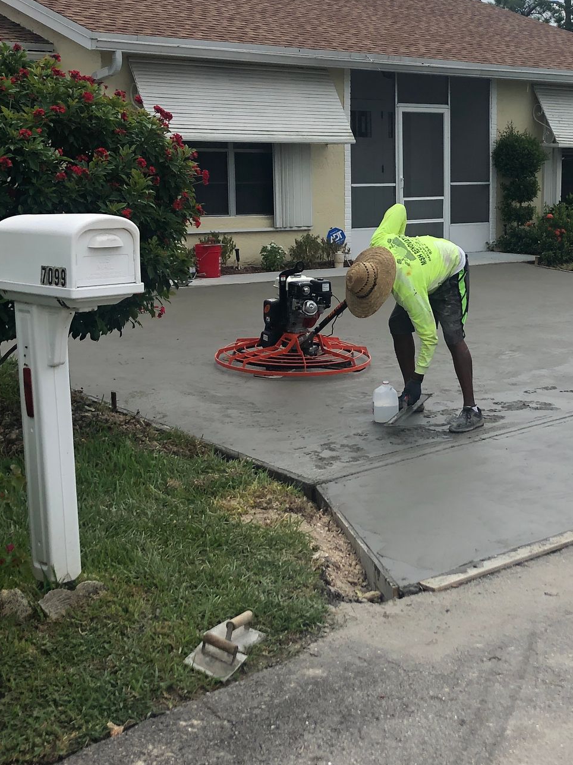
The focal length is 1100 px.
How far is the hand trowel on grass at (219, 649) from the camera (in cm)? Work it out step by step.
Endpoints: (251, 611), (203, 672)
Physical size ≈ 27.3 cm
Size in pixels = √((251 - 203)² + (672 - 611)²) = 78 px
Distance = focal length × physical size / size in pixels = 1100 × 27.3 / 78 = 385.0 cm
